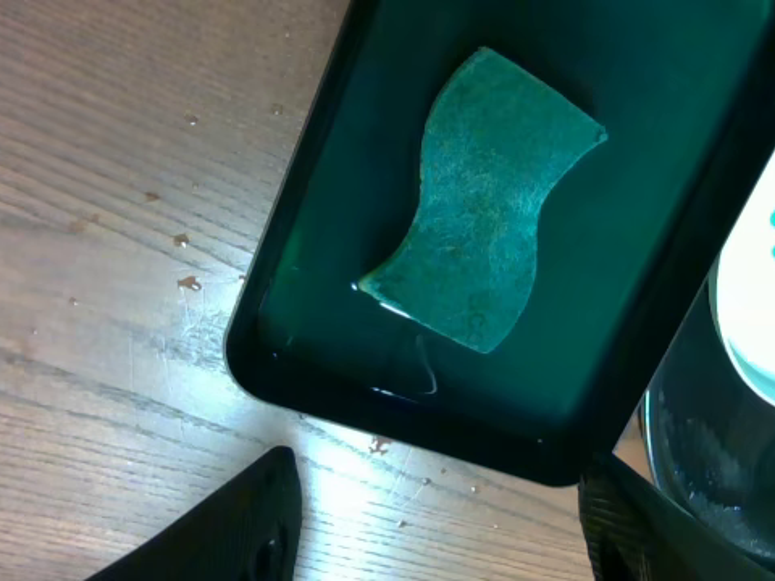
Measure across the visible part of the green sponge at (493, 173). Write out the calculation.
Real size ≈ 11.4 cm
Opposite edges: (422, 323), (539, 80)
Size in pixels = sqrt((539 - 422)^2 + (323 - 80)^2) = 270 px
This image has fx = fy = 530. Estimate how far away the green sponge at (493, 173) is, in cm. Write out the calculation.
Depth = focal length * real size / size in pixels = 530 * 11.4 / 270 = 22.4 cm
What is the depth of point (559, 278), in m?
0.269
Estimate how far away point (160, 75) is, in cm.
21.9
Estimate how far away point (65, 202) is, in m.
0.225
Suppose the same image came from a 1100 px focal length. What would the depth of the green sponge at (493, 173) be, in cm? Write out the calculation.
Depth = focal length * real size / size in pixels = 1100 * 11.4 / 270 = 46.4 cm
